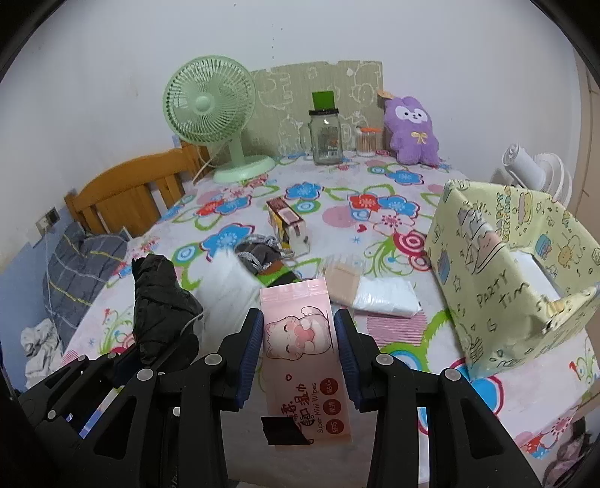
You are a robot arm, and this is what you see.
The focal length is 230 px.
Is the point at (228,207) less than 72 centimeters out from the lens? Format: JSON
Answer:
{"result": true}
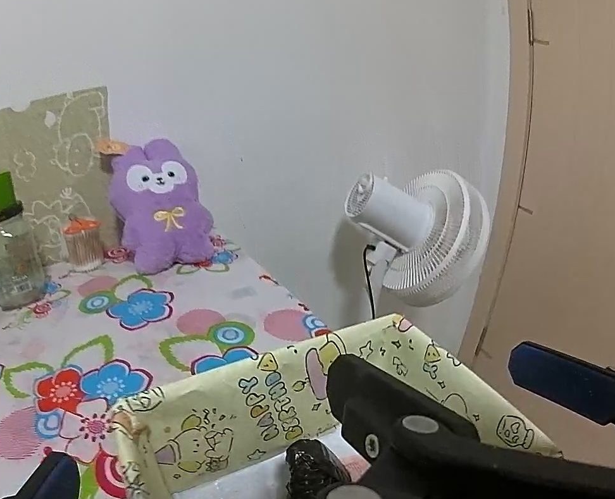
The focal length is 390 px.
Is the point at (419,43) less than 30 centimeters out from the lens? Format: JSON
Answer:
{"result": false}
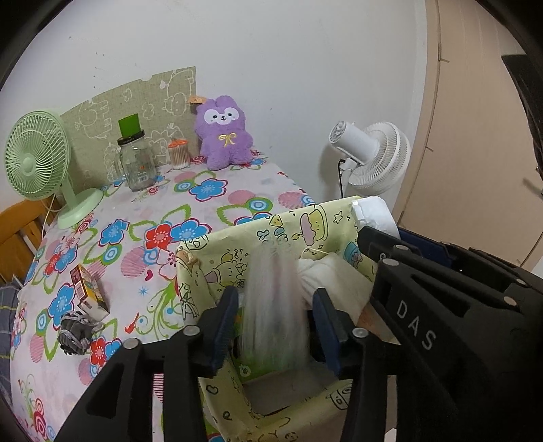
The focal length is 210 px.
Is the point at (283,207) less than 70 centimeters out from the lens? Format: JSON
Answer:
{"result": true}
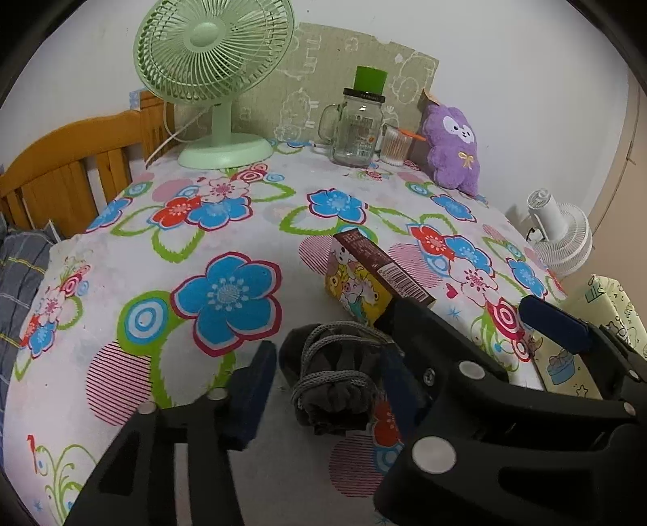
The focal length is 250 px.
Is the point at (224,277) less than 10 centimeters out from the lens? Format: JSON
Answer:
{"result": false}
